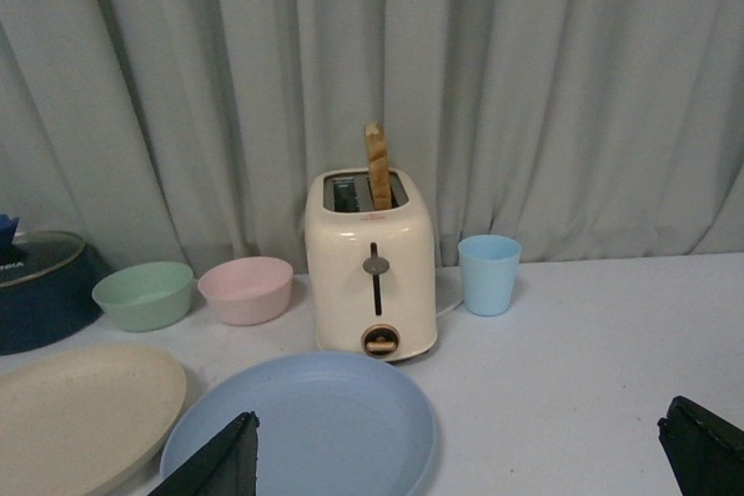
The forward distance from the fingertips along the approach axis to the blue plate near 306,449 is 9.3 in.
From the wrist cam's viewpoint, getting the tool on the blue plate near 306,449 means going down.
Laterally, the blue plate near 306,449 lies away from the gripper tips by 3.6 in to the left.
